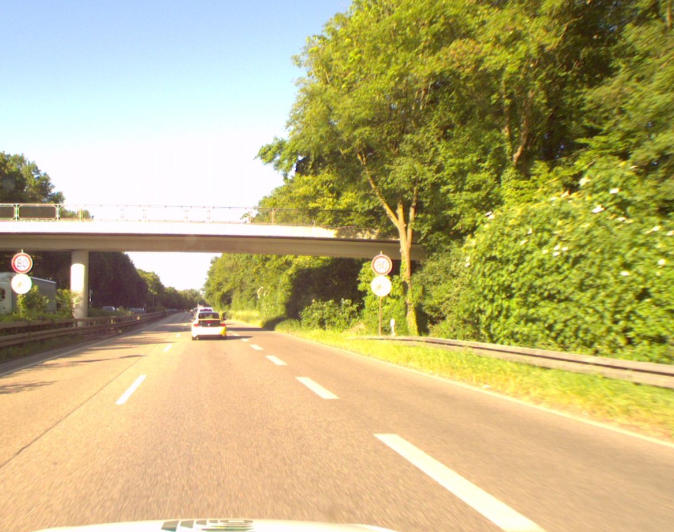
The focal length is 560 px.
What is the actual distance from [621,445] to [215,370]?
931 cm

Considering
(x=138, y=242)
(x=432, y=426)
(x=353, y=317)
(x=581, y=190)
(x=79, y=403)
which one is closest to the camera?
(x=432, y=426)

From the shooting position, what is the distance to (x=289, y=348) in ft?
72.1

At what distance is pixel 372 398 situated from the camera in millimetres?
10069

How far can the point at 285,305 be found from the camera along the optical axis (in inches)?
1790

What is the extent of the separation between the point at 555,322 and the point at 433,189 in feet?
32.5

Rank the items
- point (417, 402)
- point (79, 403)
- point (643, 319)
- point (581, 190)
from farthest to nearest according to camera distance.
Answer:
point (581, 190) > point (643, 319) > point (417, 402) > point (79, 403)

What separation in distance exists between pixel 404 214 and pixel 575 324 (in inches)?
542

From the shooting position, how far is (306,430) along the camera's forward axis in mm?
7166

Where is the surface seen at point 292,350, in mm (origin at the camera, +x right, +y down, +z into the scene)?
(-1799, 3142, 21091)

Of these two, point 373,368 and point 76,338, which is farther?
point 76,338

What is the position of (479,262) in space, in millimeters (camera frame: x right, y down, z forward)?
(3552, -34, 16462)

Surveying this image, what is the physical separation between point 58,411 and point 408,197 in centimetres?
2040

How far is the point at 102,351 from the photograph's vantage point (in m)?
19.8

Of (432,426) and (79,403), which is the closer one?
(432,426)

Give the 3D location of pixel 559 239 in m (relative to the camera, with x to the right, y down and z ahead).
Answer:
(4.67, -0.52, 14.08)

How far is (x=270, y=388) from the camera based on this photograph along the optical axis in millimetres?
10994

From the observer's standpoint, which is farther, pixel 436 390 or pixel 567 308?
pixel 567 308

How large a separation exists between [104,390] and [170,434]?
4.25m

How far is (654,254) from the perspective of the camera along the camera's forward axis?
542 inches

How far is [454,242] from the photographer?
21.6m

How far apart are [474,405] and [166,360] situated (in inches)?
391

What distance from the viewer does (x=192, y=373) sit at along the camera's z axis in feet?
43.8
